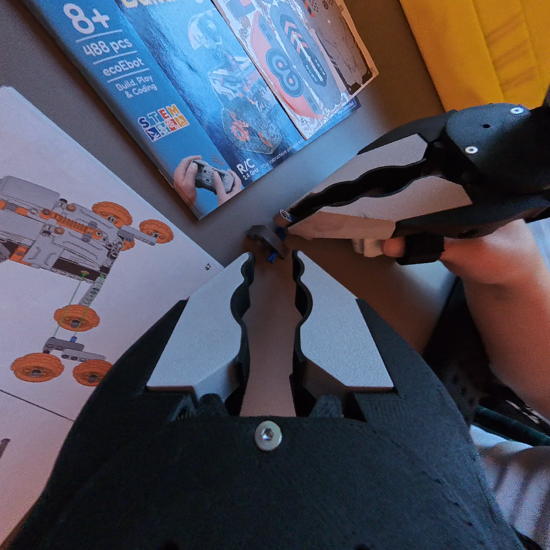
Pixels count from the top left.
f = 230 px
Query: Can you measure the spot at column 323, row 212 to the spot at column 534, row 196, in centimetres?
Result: 10.6 cm
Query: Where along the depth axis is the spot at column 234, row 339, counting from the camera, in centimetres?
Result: 7.7 cm
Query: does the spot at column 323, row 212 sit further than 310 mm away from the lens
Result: no
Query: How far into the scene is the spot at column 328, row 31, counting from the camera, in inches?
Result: 7.6 in
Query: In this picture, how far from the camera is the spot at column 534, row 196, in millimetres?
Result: 119 mm
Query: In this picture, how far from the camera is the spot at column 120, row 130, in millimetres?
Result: 122 mm
